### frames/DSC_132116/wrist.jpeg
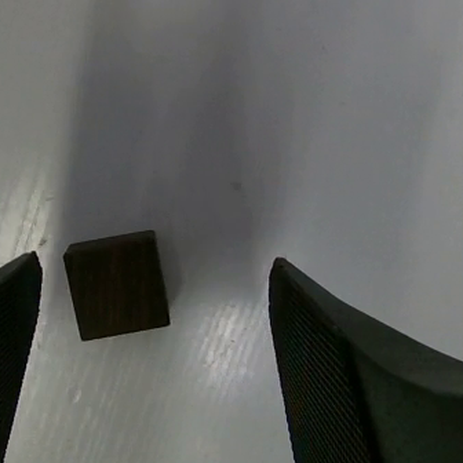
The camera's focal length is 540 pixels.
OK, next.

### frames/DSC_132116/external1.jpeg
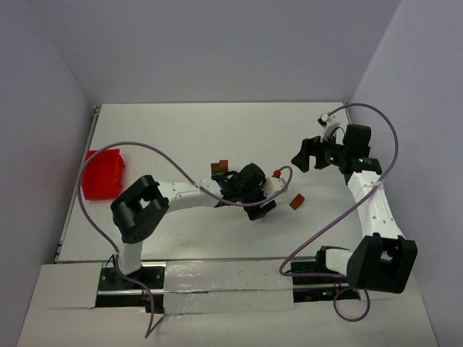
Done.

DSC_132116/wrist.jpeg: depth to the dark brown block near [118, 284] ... 173mm
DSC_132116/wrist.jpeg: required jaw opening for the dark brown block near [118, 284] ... 30mm
